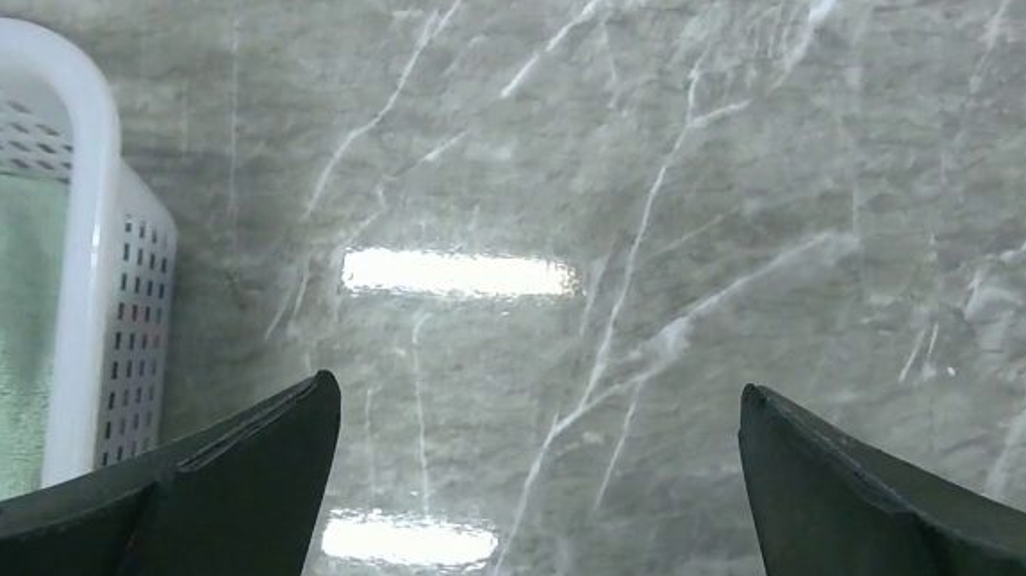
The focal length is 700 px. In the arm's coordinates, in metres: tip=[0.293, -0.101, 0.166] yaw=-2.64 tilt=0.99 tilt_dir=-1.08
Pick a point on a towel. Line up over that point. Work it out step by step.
Towel: at (29, 204)
Where the gripper would land: (547, 393)
Offset right in the picture ≈ -0.196 m
Offset up in the picture ≈ 0.069 m
Picture right, in the arm's axes = (cos(yaw), sin(yaw)) = (cos(-2.64), sin(-2.64)) = (-0.877, -0.481)
Picture up, in the arm's axes = (-sin(yaw), cos(yaw)) = (0.481, -0.877)
Move = offset right · picture right + offset up · picture up = -0.196 · (-0.877, -0.481) + 0.069 · (0.481, -0.877) = (0.205, 0.034) m
Goal = tip + move = (0.293, -0.101) + (0.205, 0.034) = (0.498, -0.067) m
Distance to move = √(0.205² + 0.034²) = 0.208 m
Already lined up (within 0.02 m)? 0.208 ≥ 0.02, so no
